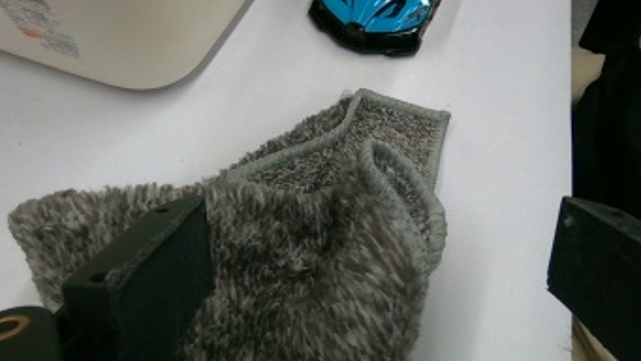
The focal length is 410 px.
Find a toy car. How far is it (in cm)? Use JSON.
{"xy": [375, 2], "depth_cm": 21.8}
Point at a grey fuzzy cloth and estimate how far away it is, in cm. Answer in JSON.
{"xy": [328, 224], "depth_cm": 14.8}
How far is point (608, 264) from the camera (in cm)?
7.6
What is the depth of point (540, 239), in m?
0.184
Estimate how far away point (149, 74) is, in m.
0.189
